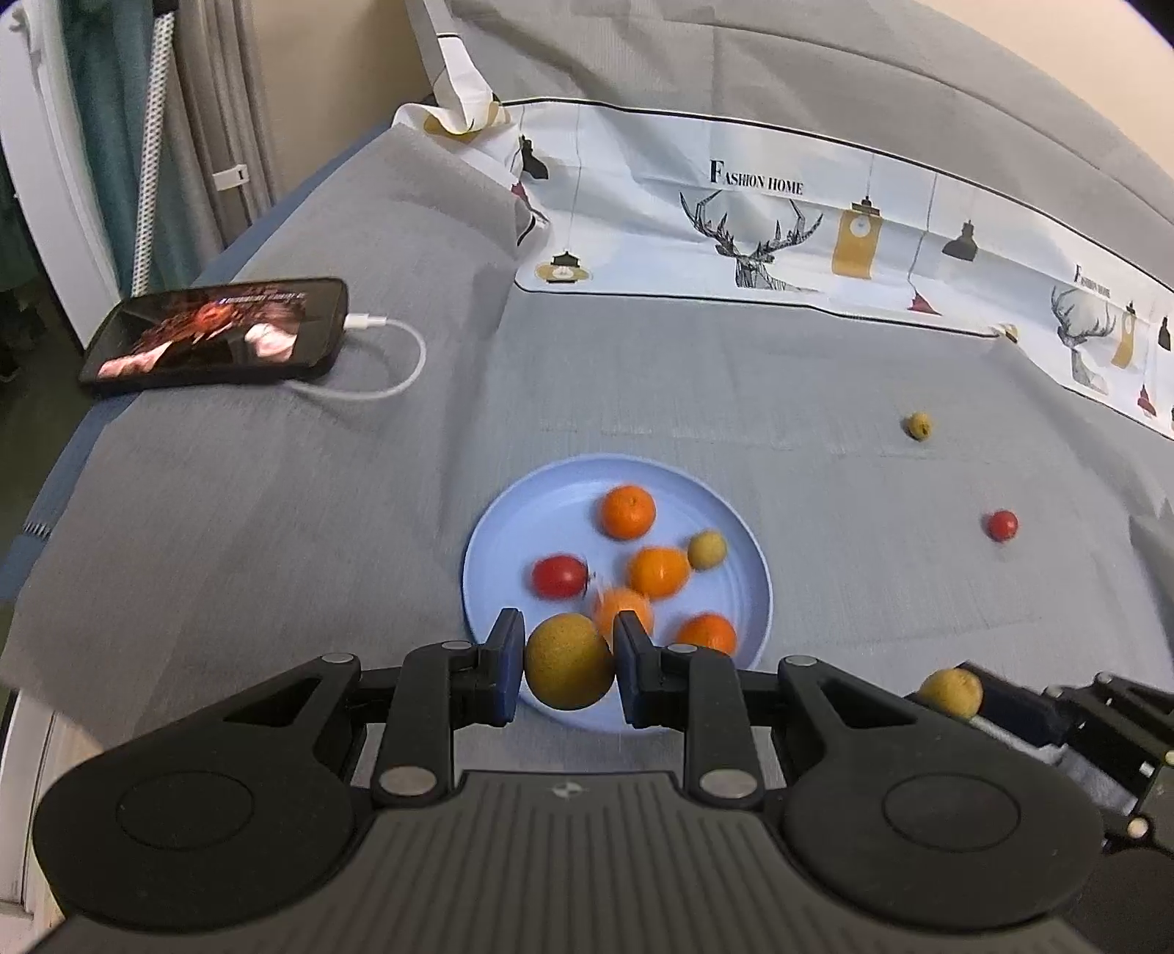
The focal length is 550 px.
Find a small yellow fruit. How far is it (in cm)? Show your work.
Pixel: (569, 657)
Edge pixels: (546, 620), (588, 705)
Apparent size = sqrt((588 - 546)**2 + (705 - 620)**2) = 95 px
Physical size ~ 2.3 cm
Depth = focal length * physical size / apparent size = 550 * 2.3 / 95 = 13.3 cm
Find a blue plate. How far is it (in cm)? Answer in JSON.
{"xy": [544, 514], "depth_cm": 38.0}
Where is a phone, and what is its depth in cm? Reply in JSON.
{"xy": [250, 332], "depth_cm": 24.2}
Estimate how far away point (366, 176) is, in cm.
33.7
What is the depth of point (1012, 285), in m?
0.58
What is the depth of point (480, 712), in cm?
9.7
